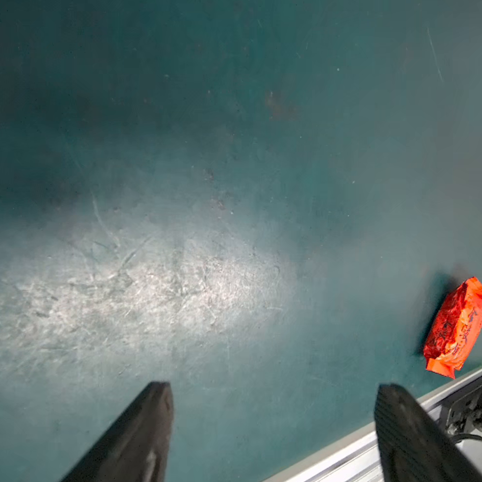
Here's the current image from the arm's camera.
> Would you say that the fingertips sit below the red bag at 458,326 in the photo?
Yes.
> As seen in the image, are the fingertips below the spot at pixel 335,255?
Yes.
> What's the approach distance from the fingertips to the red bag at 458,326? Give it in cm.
17.3 cm in the pointing direction.
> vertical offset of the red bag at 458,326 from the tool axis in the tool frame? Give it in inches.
Move the gripper 5.5 in down.
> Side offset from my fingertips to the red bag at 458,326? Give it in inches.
Maybe 6.9 in right.
